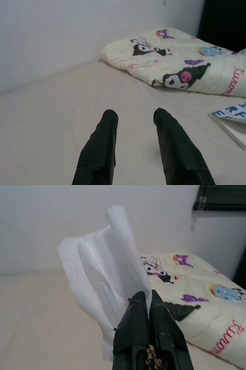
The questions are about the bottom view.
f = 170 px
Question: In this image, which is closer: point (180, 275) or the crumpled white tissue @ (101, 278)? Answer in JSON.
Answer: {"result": "crumpled white tissue @ (101, 278)"}

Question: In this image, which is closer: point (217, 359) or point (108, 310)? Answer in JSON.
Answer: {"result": "point (108, 310)"}

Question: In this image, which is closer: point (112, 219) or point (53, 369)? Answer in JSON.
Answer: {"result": "point (112, 219)"}

